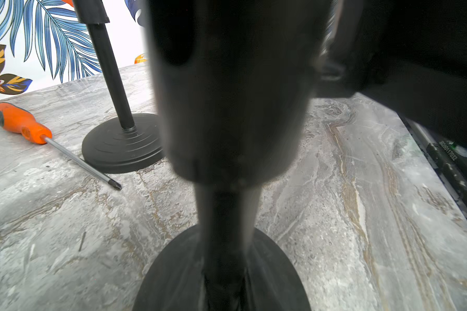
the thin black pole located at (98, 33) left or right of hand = left
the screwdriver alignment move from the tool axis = 269 mm to the left / 14 mm up
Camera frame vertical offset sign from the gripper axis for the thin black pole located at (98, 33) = up
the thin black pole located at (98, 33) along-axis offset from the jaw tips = 129 mm
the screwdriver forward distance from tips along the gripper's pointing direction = 162 mm
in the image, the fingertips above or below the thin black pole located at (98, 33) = below
